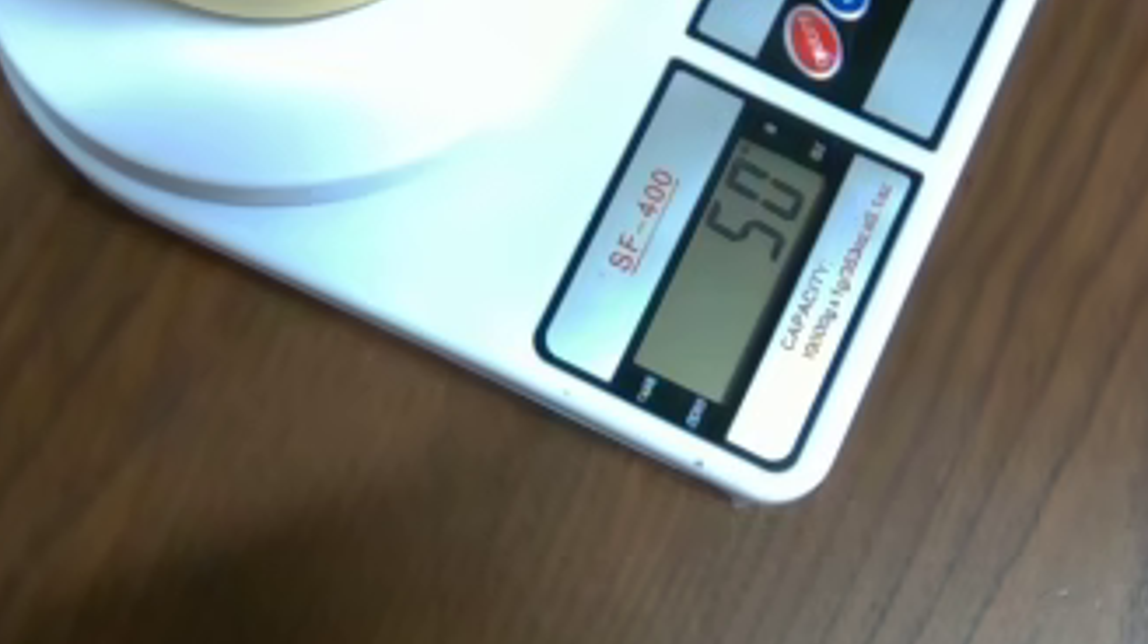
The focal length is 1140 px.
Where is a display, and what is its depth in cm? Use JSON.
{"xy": [747, 232], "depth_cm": 22.3}
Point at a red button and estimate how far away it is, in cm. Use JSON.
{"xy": [810, 33], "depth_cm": 23.1}
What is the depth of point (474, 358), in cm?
22.1
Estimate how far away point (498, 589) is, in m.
0.230
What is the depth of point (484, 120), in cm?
21.9
